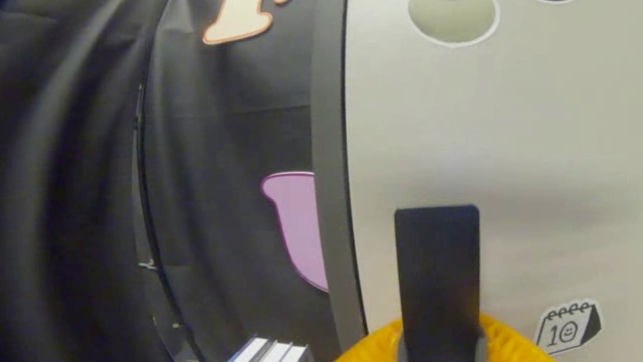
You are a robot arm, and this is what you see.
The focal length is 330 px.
[request] Is the olive ball at (452, 10) or is point (222, 187) the farther one from the camera?
A. the olive ball at (452, 10) B. point (222, 187)
[reply] B
[request] Is point (404, 72) or is point (460, 255) the farther one from the camera?
A. point (404, 72) B. point (460, 255)
[reply] A
[request] Tell me the distance from the camera to the cabinet door at (557, 195).
A. 26 cm B. 12 cm C. 55 cm
[reply] B
[request] Point (520, 294) — depth?
A. 19 cm B. 28 cm C. 8 cm D. 13 cm
[reply] D
